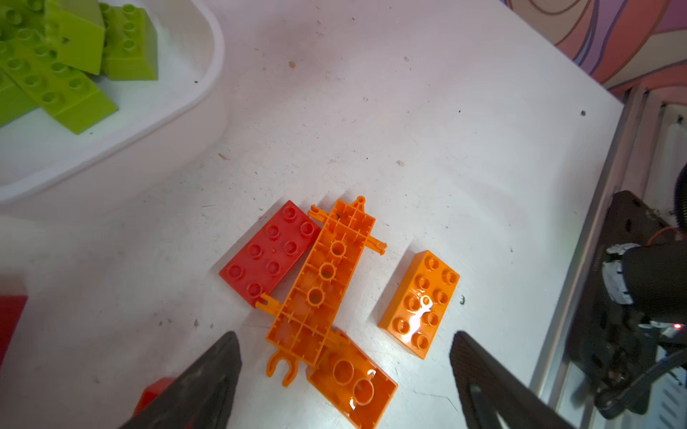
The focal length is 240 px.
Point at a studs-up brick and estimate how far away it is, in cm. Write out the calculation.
Pixel: (413, 315)
Endpoints: (401, 342), (443, 262)
Span in pixels = √((443 − 401)² + (342 − 262)²) = 90 px
Actual span ≈ 6.2 cm
Depth = focal length × actual span ÷ span in pixels = 240 × 6.2 ÷ 90 = 16.5 cm
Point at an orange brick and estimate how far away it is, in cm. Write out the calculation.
Pixel: (347, 377)
Endpoints: (321, 352), (383, 412)
Span in pixels = √((383 − 321)² + (412 − 352)²) = 86 px
Actual span ≈ 4.9 cm
Depth = focal length × actual span ÷ span in pixels = 240 × 4.9 ÷ 86 = 13.7 cm
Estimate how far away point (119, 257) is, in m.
0.156
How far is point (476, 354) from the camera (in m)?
0.079
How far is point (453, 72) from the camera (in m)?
0.278
